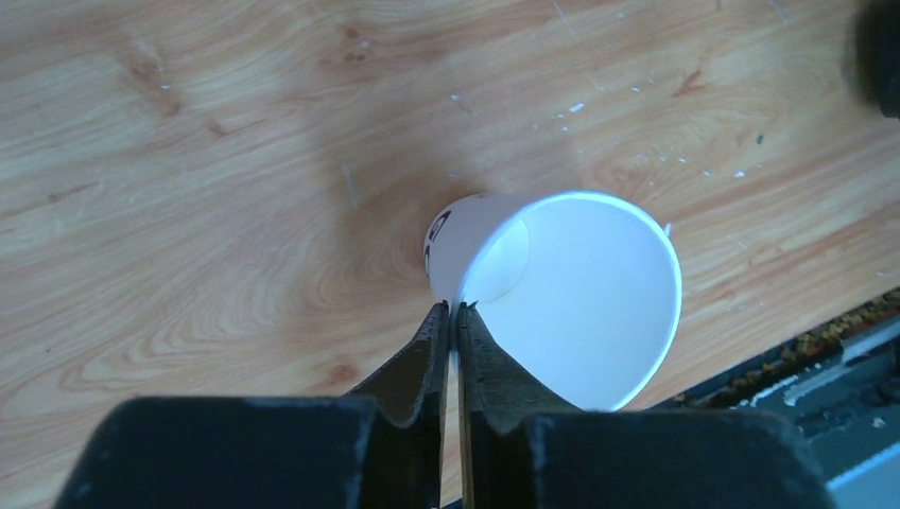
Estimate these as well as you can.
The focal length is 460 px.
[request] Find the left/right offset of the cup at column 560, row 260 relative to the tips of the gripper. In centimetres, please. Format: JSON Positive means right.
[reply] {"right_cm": 5}
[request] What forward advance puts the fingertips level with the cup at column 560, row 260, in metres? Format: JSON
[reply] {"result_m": 0.05}
